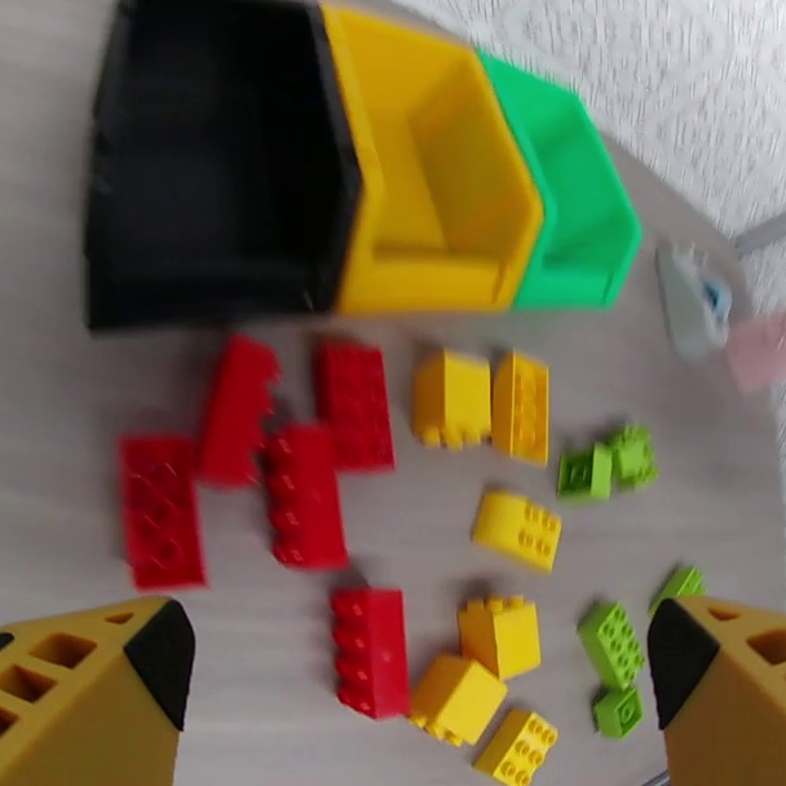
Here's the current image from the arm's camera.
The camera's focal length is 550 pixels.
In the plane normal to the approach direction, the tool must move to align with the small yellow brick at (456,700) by 2.4 cm right and 16.4 cm down.
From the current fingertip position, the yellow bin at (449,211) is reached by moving 2.9 cm right, 2.5 cm up and 30.2 cm forward.
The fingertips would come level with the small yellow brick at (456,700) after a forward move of 7.8 cm.
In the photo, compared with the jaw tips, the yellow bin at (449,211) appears higher.
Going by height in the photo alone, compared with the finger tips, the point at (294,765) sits lower.
